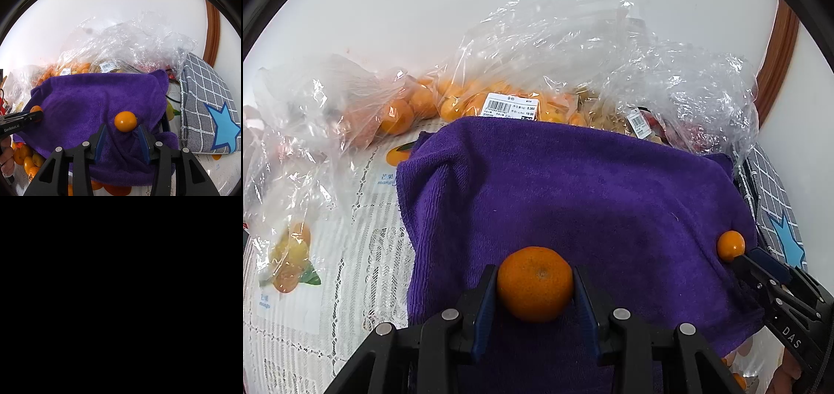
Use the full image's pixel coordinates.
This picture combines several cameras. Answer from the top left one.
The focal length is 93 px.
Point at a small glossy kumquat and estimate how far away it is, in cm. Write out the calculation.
Pixel: (125, 121)
Edges: (114, 121), (137, 121)
Span in the image = 137 − 114 = 23 px
True span ≈ 3.5 cm
Depth = focal length × true span / span in the image = 93 × 3.5 / 23 = 14.2 cm
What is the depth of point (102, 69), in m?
0.248
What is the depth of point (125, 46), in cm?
25.2
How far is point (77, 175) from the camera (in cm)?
4.1
